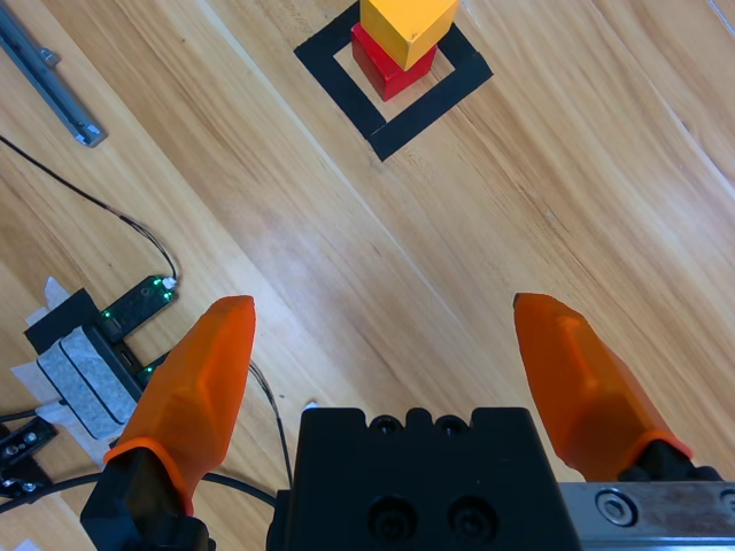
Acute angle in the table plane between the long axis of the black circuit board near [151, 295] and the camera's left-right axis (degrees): 36
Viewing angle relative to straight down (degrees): 2
